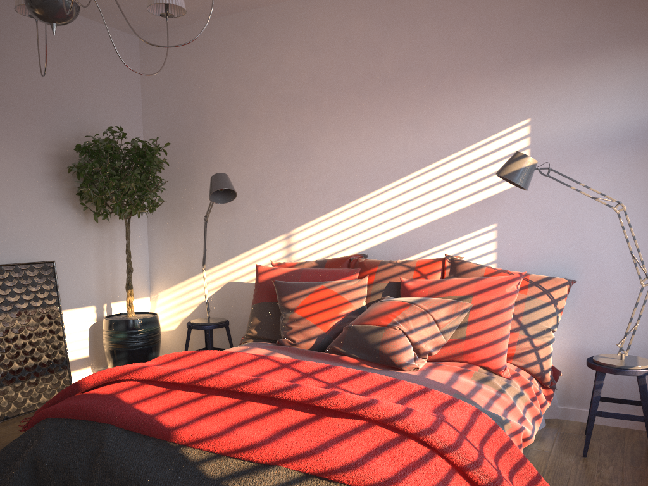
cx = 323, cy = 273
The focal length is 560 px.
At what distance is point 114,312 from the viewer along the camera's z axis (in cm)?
477

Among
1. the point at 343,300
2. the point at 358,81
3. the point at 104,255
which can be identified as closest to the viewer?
the point at 343,300

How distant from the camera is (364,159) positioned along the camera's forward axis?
13.1 ft

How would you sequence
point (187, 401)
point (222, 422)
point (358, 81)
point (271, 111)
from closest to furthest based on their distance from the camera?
point (222, 422), point (187, 401), point (358, 81), point (271, 111)

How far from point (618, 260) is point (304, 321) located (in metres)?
1.88

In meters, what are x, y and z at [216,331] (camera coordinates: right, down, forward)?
(-0.92, 0.50, 4.79)

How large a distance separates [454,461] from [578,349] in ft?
6.64

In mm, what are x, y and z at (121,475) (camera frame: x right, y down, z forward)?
(-729, 727, 2021)

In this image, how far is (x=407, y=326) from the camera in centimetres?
287

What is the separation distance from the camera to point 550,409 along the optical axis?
134 inches

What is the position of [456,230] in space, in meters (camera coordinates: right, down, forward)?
(0.88, -0.29, 3.73)

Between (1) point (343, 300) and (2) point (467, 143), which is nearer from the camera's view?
(1) point (343, 300)

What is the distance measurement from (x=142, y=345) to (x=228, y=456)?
2603mm

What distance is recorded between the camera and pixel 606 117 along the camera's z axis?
325cm

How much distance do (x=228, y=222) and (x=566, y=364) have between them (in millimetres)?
2751

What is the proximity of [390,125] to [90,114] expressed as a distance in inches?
95.9

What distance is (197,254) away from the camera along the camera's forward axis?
15.8 feet

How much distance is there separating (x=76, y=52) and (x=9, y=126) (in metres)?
0.88

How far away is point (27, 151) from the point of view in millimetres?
4051

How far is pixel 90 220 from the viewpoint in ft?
14.9

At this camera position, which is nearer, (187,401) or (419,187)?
(187,401)

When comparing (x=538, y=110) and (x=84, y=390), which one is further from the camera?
(x=538, y=110)

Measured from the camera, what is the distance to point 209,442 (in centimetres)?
197
